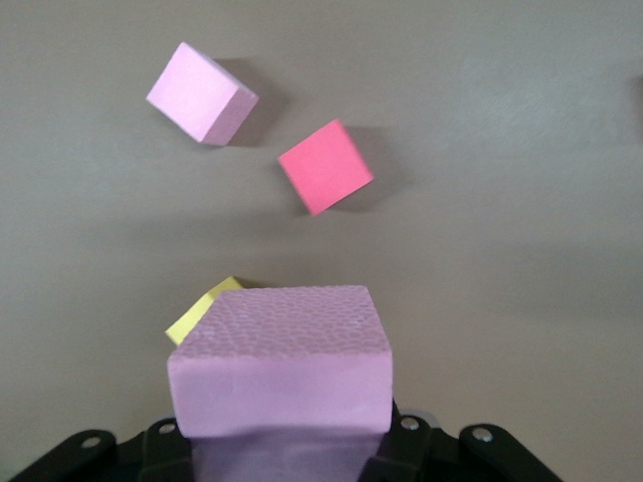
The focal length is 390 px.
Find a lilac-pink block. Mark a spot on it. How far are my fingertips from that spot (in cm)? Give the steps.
Where the fingertips would meet: pixel (298, 384), depth ≈ 16.4 cm
Lilac-pink block: pixel (275, 356), depth ≈ 10.0 cm
Forward = object depth − fingertip depth = 10.0 − 16.4 = -6.4 cm
Right of the fingertips ≈ -0.1 cm
Down from the fingertips ≈ -3.0 cm
Distance = √(forward² + right² + down²) = √((-6.4)² + (-0.1)² + (-3.0)²) = 7.1 cm
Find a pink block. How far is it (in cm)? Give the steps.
Location: (195, 90)
Opposite edges: (180, 126), (222, 67)
Span in pixels = √((222 − 180)² + (126 − 67)²) = 72 px
Real span ≈ 6.2 cm
Depth = focal length × real span ÷ span in pixels = 390 × 6.2 ÷ 72 = 33.6 cm
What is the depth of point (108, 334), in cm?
46.4
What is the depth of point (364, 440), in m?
0.106
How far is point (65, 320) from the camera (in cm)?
47.0
